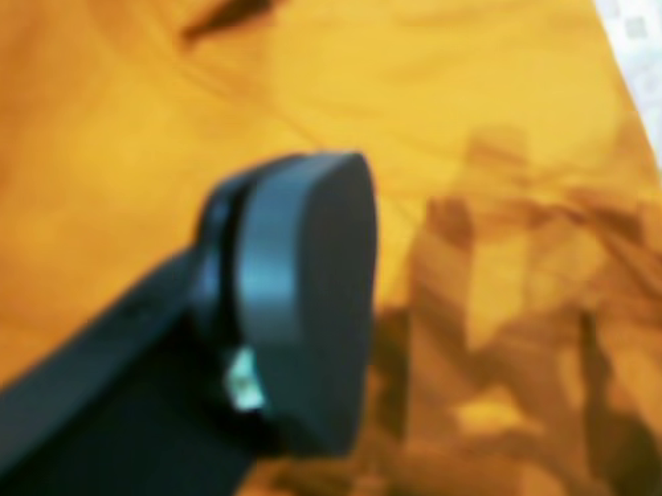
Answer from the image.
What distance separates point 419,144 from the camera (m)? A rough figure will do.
0.22 m
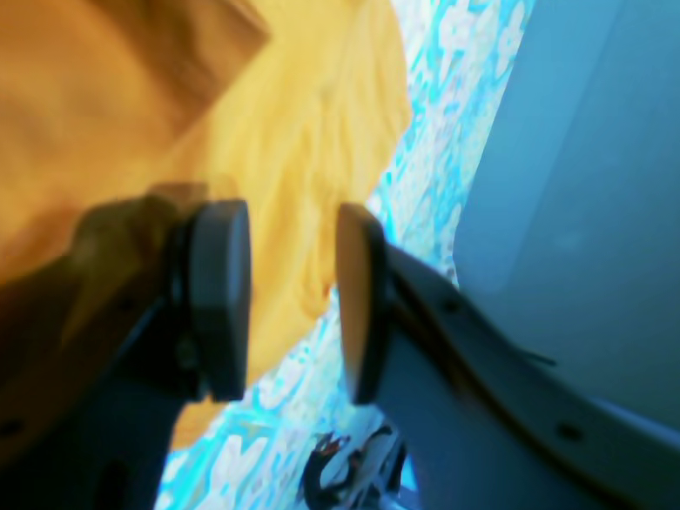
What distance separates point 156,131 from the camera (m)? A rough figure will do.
0.12 m
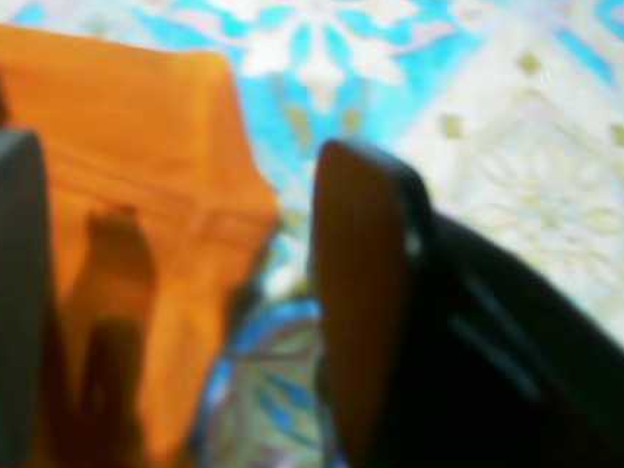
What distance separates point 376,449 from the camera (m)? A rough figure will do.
0.10 m
